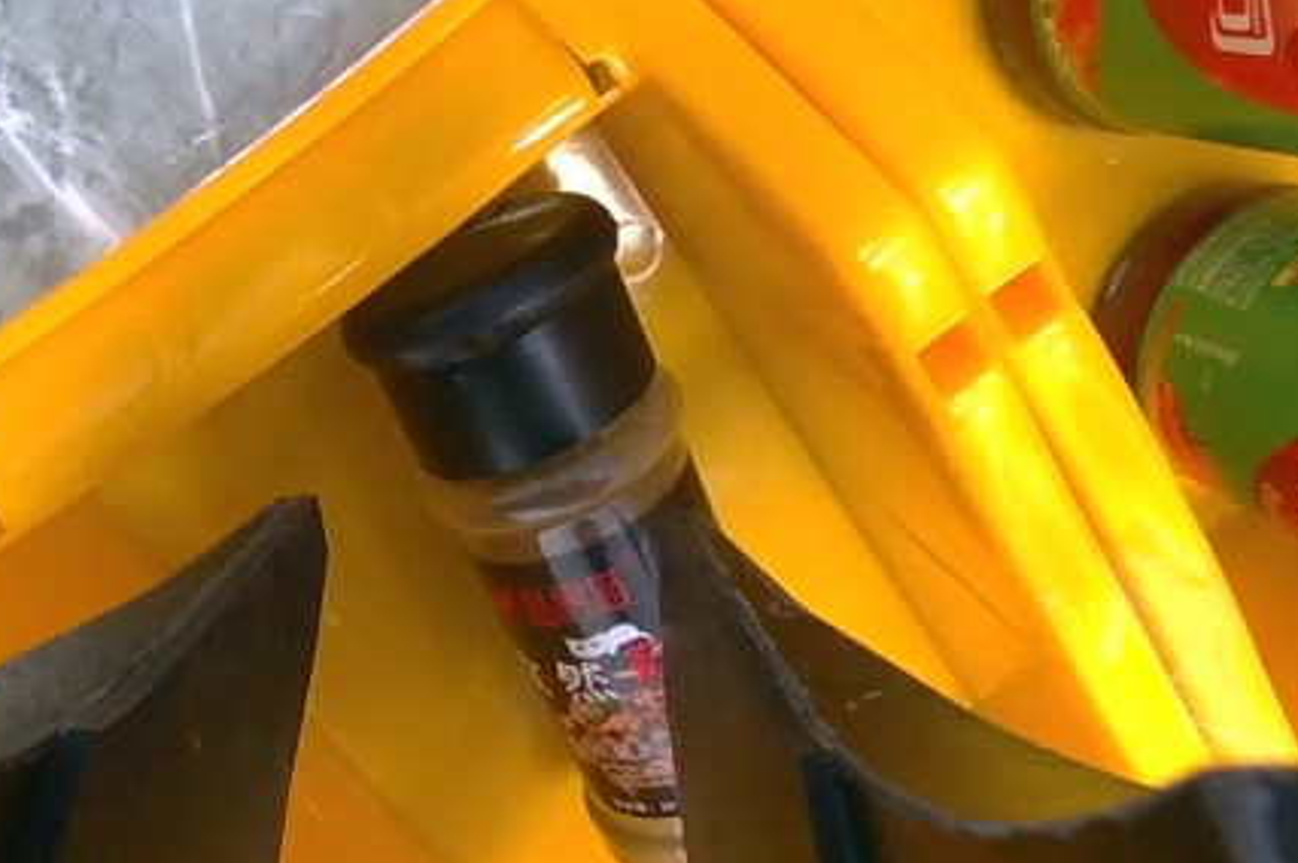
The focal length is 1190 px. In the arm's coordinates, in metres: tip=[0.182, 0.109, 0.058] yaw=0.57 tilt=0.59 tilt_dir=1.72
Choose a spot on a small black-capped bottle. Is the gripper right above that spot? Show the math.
Small black-capped bottle: pixel (503, 344)
Where the gripper would land: (463, 479)
Offset right in the picture: about 0.004 m
Offset up in the picture: about 0.020 m
Picture right, in the arm's axes = (cos(yaw), sin(yaw)) = (cos(0.57), sin(0.57)) = (0.842, 0.540)
Picture up, in the arm's axes = (-sin(yaw), cos(yaw)) = (-0.540, 0.842)
Move = offset right * picture right + offset up * picture up = 0.004 * (0.842, 0.540) + 0.020 * (-0.540, 0.842) = (-0.007, 0.019) m
Target = tip + move = (0.182, 0.109) + (-0.007, 0.019) = (0.175, 0.128) m
Length of the move = sqrt((-0.007)^2 + 0.019^2) = 0.02025 m
Lined up (within 0.02 m)? 0.02025 >= 0.02, so no
